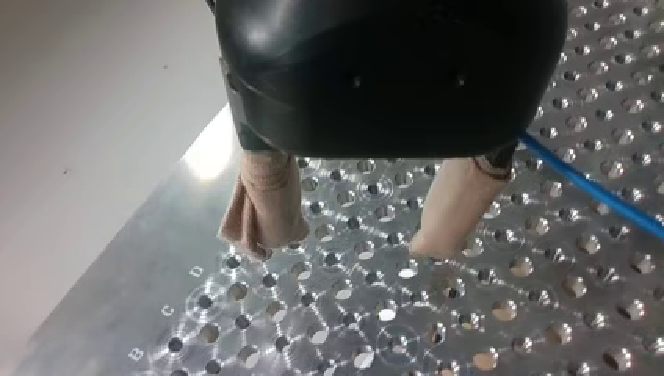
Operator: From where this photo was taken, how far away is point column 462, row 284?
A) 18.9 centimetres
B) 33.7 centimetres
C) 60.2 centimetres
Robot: A
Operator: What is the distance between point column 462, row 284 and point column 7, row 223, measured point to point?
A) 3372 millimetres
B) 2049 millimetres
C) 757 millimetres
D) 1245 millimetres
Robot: D
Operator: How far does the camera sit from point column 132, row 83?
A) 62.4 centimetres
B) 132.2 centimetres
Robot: B
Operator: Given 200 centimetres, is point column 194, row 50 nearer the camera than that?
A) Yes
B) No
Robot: A
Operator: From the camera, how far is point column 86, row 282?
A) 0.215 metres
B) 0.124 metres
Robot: A
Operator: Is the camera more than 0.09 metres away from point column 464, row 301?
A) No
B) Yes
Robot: B
